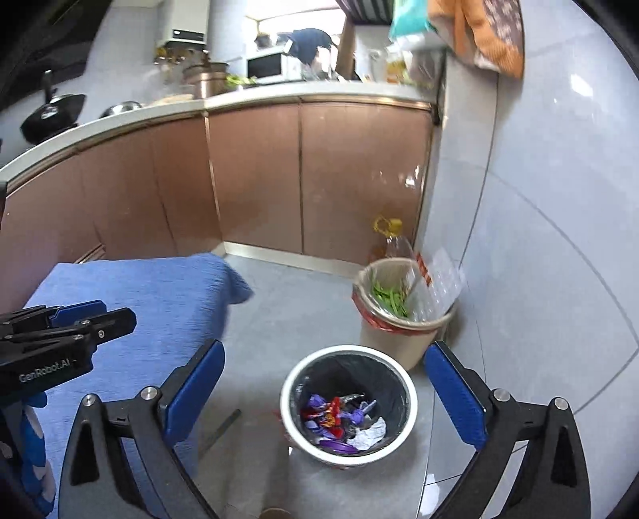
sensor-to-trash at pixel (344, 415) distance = 0.449 metres.
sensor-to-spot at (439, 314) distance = 0.554 metres.
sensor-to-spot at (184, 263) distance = 0.366 metres.
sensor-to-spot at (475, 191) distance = 0.558 metres.
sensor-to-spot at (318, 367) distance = 0.474 metres.
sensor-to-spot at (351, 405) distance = 0.510 metres.
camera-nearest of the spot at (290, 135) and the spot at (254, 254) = The spot at (290, 135).
